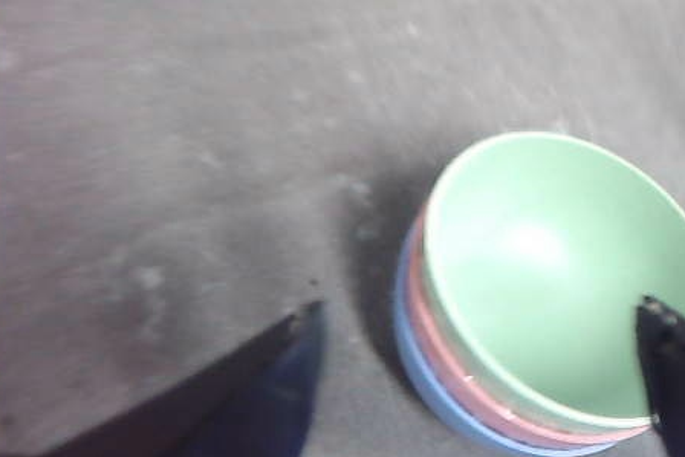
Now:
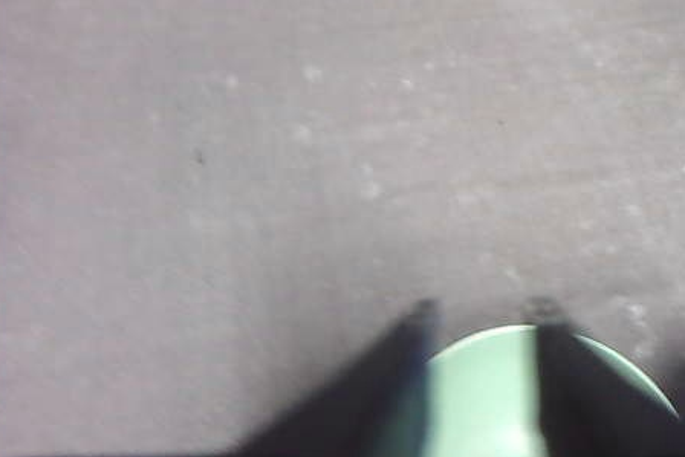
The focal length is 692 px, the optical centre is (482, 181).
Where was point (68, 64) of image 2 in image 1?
out of view
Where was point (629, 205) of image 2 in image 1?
[349, 72]
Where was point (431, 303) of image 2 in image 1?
[101, 203]
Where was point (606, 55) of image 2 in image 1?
out of view
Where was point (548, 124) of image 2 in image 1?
out of view
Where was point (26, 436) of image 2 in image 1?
out of view
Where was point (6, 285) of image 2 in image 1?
out of view
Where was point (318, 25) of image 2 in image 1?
out of view
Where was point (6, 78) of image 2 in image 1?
out of view
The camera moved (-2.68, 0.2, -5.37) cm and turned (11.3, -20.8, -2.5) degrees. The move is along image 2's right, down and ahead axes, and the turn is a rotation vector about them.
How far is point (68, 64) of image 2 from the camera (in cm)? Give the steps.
In image 1: out of view, so can't triangulate
Estimated depth ≈ 59.1 cm
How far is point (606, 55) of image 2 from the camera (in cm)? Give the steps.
In image 1: out of view, so can't triangulate
Estimated depth ≈ 67.7 cm
